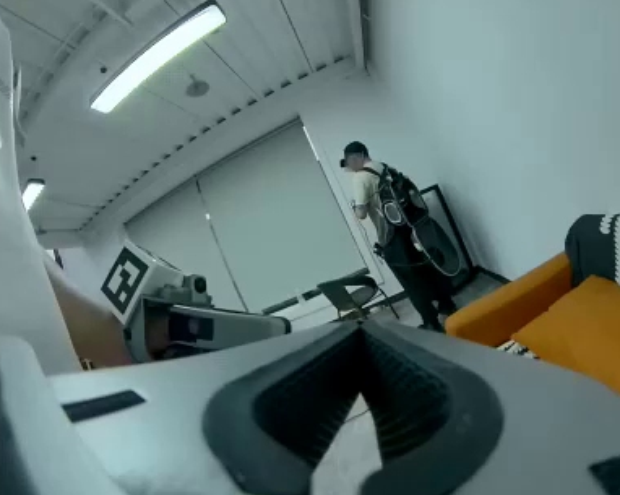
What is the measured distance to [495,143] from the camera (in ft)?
2.947

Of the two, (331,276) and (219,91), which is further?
(331,276)

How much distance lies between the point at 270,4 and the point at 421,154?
1.881 m

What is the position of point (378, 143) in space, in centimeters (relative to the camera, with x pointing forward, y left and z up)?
(237.0, -71.0, 109.6)

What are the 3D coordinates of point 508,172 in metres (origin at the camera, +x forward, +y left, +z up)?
(0.902, -0.956, 0.332)

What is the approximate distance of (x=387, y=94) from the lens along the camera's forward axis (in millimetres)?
2168

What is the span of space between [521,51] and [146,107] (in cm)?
297.7

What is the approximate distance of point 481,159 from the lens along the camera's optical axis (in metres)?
1.099

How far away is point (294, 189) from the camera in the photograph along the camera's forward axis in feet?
9.424

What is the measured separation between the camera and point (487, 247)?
153.7cm

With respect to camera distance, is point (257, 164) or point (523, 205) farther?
point (257, 164)

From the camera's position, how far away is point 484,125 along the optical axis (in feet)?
3.007

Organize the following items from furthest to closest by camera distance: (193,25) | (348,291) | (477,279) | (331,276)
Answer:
(331,276) → (348,291) → (477,279) → (193,25)

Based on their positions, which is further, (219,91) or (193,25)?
(219,91)

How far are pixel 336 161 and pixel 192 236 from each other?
220.8 cm

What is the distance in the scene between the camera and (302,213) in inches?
114.03

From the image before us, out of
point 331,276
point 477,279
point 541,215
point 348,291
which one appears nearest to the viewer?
point 541,215

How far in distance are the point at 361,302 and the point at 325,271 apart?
2.242 ft

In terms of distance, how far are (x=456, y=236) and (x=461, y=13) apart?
185.2 centimetres

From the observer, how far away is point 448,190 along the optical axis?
5.909ft

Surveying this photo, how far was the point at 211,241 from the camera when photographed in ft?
10.798

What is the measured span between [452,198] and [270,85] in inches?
91.08

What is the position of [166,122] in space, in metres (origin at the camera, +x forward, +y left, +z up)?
(2.438, 1.671, 1.294)
